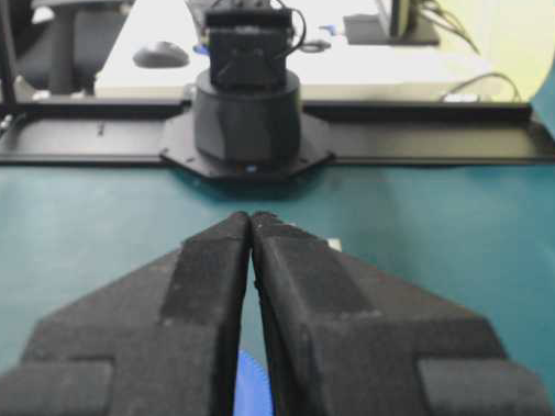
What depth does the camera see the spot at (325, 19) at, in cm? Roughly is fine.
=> about 130 cm
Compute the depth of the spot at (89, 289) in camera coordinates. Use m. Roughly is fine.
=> about 0.59 m
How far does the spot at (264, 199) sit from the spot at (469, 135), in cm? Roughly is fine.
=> about 29 cm
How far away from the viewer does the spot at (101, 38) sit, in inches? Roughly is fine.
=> about 67 in
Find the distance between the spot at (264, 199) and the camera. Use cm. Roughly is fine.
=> about 73 cm
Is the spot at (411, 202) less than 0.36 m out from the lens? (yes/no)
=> no
